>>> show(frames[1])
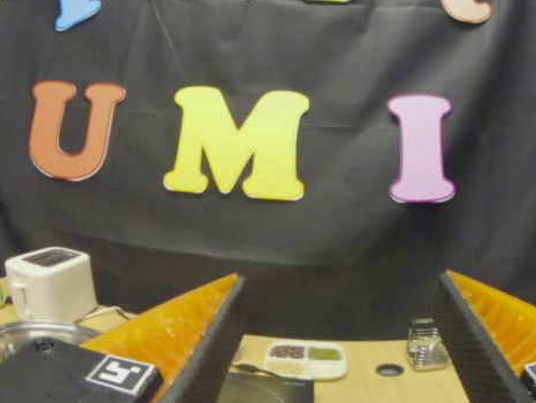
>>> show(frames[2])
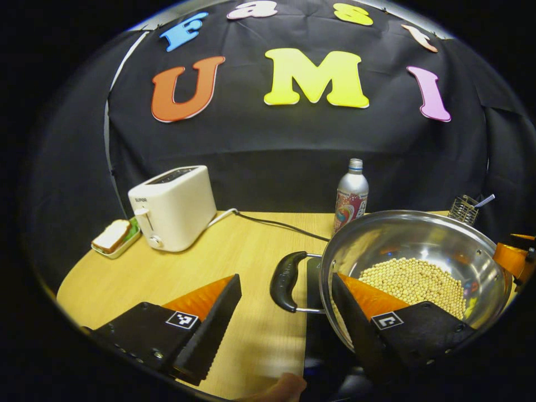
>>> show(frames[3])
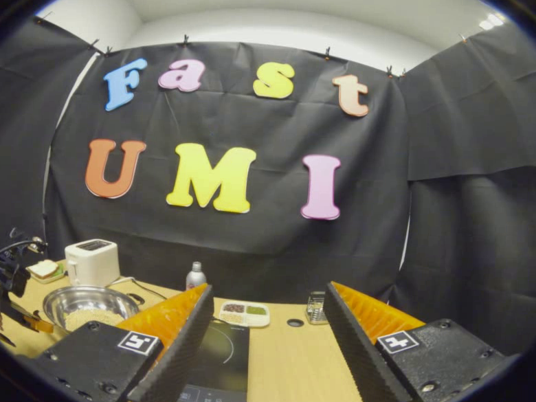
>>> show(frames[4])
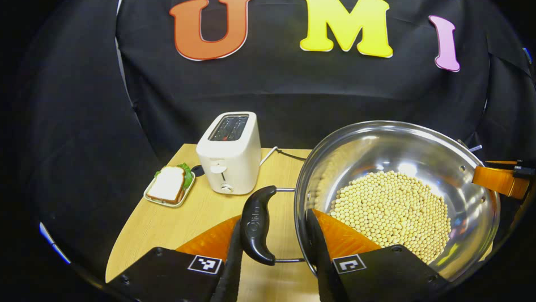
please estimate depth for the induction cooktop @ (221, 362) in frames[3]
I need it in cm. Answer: about 33.8 centimeters
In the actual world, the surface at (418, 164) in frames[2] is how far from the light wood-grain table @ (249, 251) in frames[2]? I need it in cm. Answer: about 62.8 centimeters
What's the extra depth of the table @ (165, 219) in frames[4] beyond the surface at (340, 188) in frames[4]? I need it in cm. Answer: about 17.2 centimeters
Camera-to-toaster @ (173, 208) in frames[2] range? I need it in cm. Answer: about 31.4 centimeters
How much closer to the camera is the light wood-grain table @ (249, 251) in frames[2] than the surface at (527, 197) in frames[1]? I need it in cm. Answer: 47.8 centimeters
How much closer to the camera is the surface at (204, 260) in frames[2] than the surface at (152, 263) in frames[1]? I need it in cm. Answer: 65.4 centimeters
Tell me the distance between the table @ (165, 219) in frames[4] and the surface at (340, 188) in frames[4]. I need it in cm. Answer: about 43.1 centimeters
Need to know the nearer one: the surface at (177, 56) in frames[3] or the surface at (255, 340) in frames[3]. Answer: the surface at (255, 340) in frames[3]
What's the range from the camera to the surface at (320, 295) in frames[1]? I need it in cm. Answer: about 94.1 centimeters
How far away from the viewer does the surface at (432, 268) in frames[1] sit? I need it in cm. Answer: about 89.7 centimeters
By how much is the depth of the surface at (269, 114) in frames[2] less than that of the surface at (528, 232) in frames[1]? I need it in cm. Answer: 30.6 centimeters
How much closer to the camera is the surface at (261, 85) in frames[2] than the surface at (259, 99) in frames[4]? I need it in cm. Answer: 14.5 centimeters
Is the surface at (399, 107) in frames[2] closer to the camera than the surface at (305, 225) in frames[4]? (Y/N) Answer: N
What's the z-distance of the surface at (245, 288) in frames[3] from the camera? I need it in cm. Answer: about 88.1 centimeters
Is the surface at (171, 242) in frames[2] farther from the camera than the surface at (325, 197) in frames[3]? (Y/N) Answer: N
